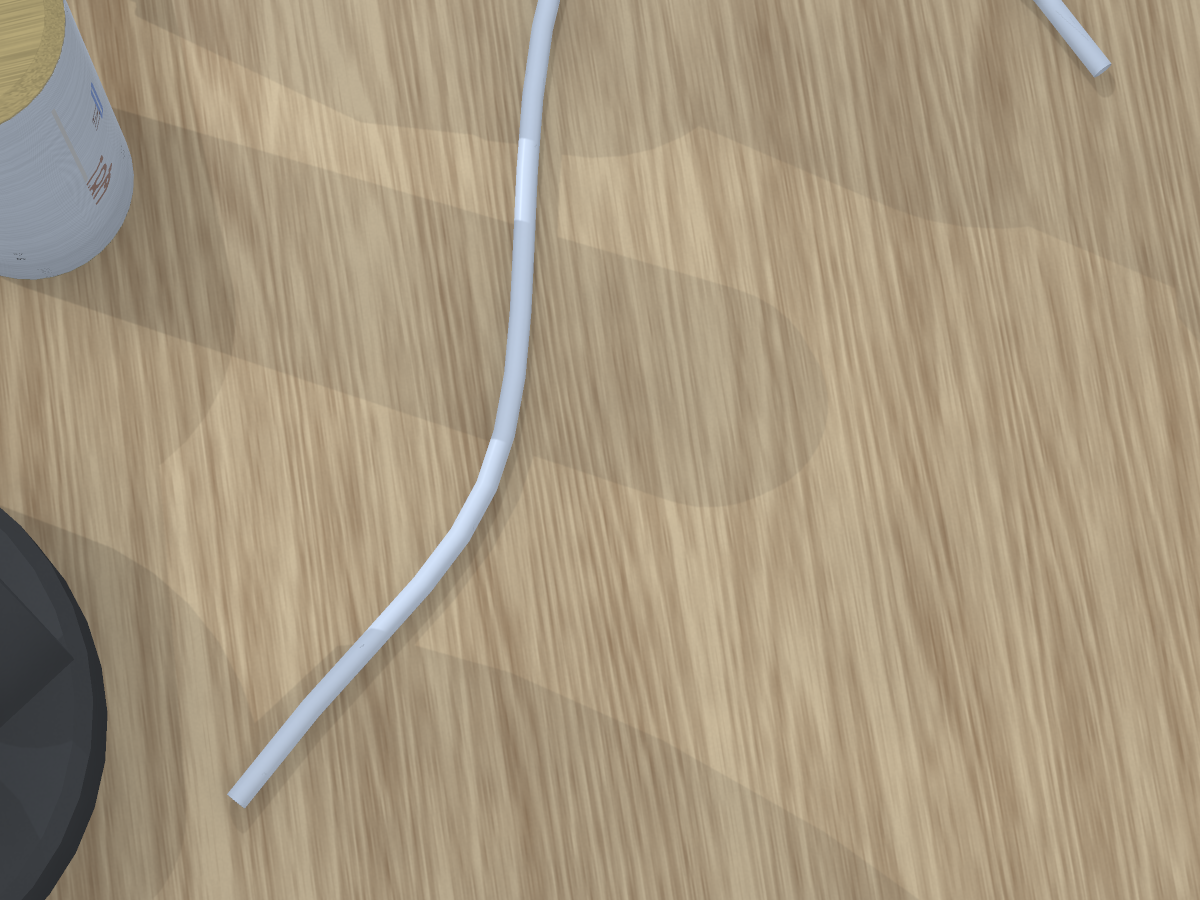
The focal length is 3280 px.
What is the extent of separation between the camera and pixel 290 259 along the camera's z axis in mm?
861

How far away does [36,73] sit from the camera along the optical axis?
733mm

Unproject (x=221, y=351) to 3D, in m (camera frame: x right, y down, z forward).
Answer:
(-0.099, -0.026, 0.856)

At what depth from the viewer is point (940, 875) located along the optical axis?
831 millimetres

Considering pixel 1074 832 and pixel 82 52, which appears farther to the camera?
pixel 1074 832

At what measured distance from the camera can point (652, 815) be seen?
2.734 ft

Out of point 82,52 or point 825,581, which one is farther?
point 825,581

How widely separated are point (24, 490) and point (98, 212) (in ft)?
0.249

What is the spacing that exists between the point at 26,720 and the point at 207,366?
0.110 metres

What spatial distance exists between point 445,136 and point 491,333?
2.17 inches

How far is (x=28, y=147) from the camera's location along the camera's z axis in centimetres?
75.6

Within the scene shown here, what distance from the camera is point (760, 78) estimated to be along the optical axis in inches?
34.39

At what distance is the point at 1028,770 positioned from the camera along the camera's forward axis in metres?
0.837

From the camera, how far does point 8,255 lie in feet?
2.726

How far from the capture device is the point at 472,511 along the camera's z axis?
84.3 centimetres

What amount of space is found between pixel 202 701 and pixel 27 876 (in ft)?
0.226

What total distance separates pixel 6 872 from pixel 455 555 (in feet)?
0.456

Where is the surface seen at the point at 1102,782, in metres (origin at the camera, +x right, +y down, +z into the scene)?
(0.128, 0.085, 0.837)

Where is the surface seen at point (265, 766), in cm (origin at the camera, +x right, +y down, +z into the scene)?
(-8.5, 8.0, 82.9)

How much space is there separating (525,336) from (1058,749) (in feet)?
0.569
